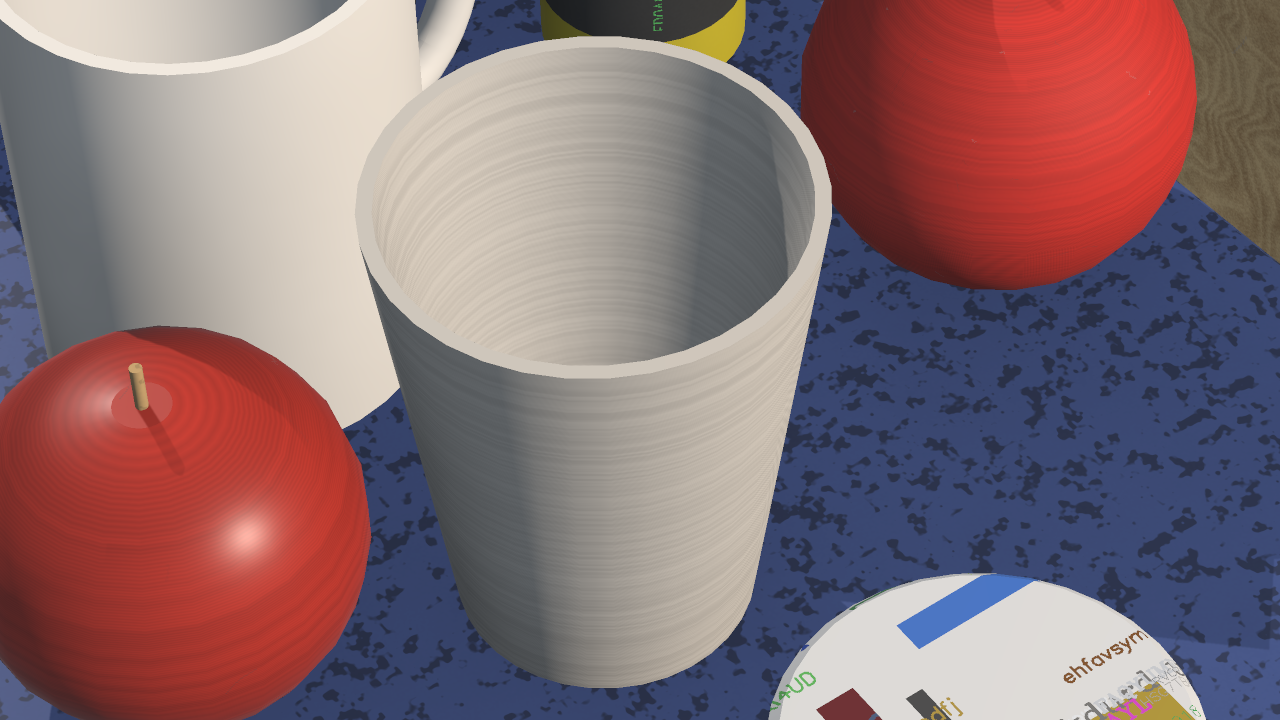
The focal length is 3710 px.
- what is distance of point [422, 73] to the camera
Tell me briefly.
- I'd estimate 79.5 centimeters.
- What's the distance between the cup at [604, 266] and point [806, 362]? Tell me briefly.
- Looks like 7.0 centimeters.
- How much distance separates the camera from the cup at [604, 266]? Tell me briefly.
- I'd say 72.4 centimeters.
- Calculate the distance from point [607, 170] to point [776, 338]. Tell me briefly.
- Roughly 7.2 centimeters.
